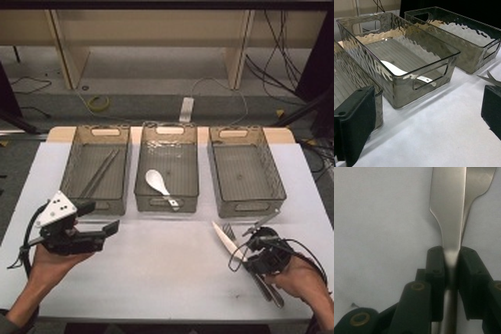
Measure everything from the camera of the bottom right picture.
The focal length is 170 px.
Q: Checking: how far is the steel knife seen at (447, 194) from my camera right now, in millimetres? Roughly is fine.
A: around 86 millimetres
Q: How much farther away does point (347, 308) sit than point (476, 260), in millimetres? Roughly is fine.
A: around 49 millimetres
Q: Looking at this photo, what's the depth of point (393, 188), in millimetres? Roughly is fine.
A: around 122 millimetres
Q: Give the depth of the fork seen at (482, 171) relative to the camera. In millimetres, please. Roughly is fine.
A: around 88 millimetres
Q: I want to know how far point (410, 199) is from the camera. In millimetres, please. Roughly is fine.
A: around 119 millimetres
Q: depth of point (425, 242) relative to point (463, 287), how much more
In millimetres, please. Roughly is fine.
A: around 39 millimetres
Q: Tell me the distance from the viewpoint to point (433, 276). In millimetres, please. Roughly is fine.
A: around 70 millimetres
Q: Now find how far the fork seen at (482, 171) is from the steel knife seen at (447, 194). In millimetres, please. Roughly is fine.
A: around 25 millimetres
